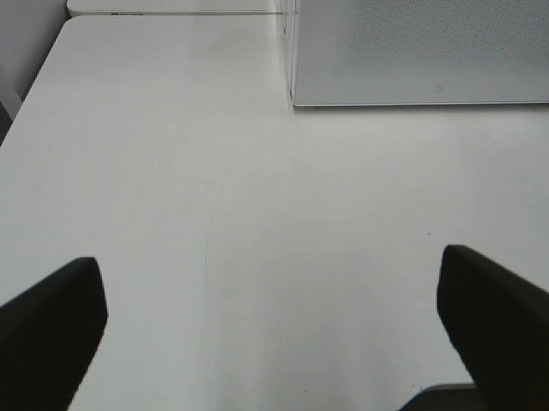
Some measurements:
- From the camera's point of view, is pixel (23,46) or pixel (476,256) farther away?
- Measured from the camera, the farther of pixel (476,256) and pixel (23,46) is pixel (23,46).
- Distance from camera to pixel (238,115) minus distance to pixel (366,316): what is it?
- Along the viewing axis, pixel (238,115) lies beyond pixel (366,316) by 17.2 centimetres.
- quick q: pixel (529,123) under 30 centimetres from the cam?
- nope
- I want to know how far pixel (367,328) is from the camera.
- Pixel (367,328) lies at roughly 36.6 centimetres from the camera.
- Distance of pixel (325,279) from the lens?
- The range from the camera to pixel (325,279) is 39.5 centimetres.
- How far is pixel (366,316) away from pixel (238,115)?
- The Euclidean distance from pixel (366,316) to pixel (238,115) measures 29.7 centimetres.
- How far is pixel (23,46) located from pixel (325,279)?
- The 3D distance between pixel (23,46) and pixel (325,279) comes to 52.8 centimetres.
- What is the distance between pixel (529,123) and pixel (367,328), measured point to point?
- Taking depth into account, pixel (529,123) and pixel (367,328) are 35.5 centimetres apart.
